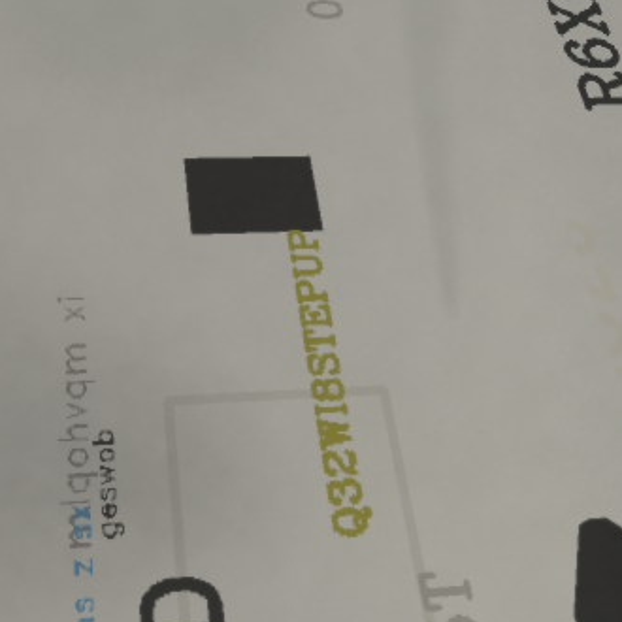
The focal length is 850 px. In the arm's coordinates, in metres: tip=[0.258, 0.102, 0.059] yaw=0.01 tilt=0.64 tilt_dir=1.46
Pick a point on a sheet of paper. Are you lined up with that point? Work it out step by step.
Sheet of paper: pixel (170, 289)
Spot straight below the gripper: (170, 613)
Error right in the picture ≈ 0.002 m
Error up in the picture ≈ 0.052 m
Picture right, in the arm's axes = (cos(yaw), sin(yaw)) = (cos(0.01), sin(0.01)) = (1.000, 0.010)
Picture up, in the arm's axes = (-sin(yaw), cos(yaw)) = (-0.010, 1.000)
Move = error right × picture right + error up × picture up = 0.002 × (1.000, 0.010) + 0.052 × (-0.010, 1.000) = (0.001, 0.052) m
Target = tip + move = (0.258, 0.102) + (0.001, 0.052) = (0.259, 0.154) m
Distance to move = √(0.001² + 0.052²) = 0.052 m
Lined up (within 0.02 m)? 0.052 ≥ 0.02, so no
